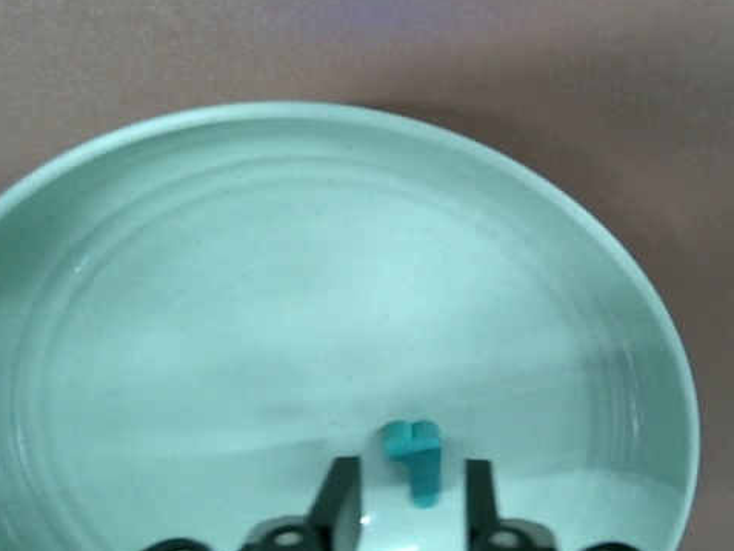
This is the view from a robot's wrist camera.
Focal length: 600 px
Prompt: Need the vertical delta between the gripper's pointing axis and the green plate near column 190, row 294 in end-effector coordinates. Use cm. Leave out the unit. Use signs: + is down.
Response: -5.7

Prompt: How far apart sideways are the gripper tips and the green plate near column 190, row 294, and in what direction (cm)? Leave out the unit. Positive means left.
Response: 5.8

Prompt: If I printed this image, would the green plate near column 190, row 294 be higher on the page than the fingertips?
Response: yes

